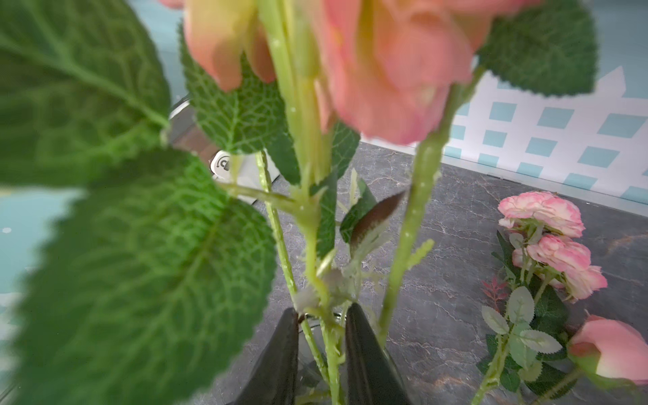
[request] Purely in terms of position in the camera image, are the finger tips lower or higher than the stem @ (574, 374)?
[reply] higher
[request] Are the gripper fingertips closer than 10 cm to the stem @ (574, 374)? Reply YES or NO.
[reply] NO
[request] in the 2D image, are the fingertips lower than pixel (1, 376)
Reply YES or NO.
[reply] NO
